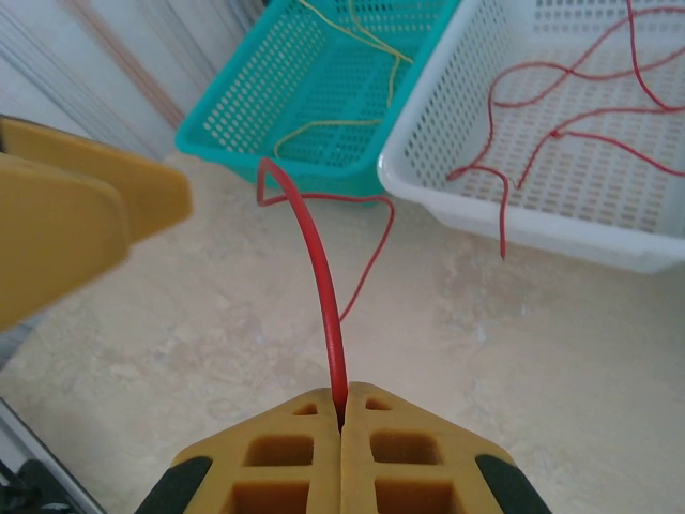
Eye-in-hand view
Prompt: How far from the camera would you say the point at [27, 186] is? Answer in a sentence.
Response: Its depth is about 6.5 centimetres.

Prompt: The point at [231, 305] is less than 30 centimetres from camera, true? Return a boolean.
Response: false

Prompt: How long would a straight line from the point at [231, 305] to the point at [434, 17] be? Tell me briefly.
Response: Around 45.3 centimetres.

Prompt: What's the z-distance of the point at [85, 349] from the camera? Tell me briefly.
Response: 52.2 centimetres, roughly.

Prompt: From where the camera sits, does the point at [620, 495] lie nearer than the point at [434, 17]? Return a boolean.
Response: true

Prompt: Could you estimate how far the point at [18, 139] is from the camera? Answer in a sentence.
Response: That's 13.6 centimetres.

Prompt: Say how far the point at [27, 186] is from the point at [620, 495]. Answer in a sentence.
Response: It's about 37.0 centimetres.

